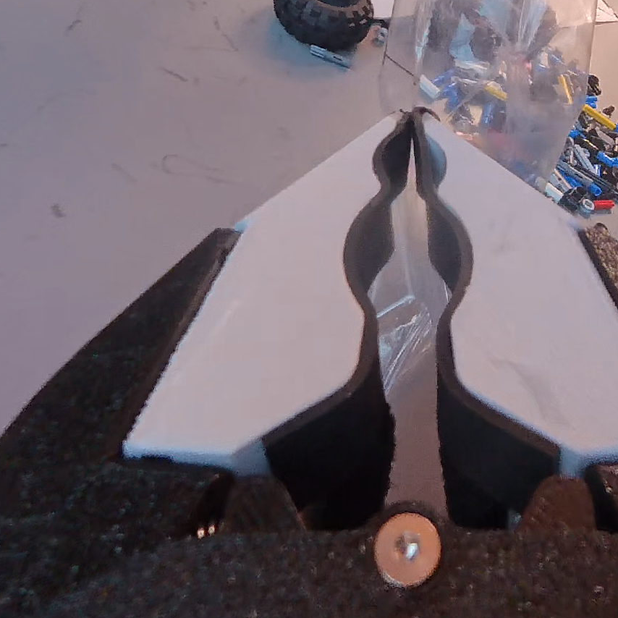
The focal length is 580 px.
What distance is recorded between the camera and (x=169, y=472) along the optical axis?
0.235ft

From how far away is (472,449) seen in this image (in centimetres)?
7.7

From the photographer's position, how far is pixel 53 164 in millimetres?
237

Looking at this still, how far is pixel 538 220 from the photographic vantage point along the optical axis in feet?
0.303

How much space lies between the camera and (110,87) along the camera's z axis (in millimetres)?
263

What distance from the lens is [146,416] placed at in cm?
7.7

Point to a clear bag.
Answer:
(496, 6)

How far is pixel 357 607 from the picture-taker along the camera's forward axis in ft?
0.181
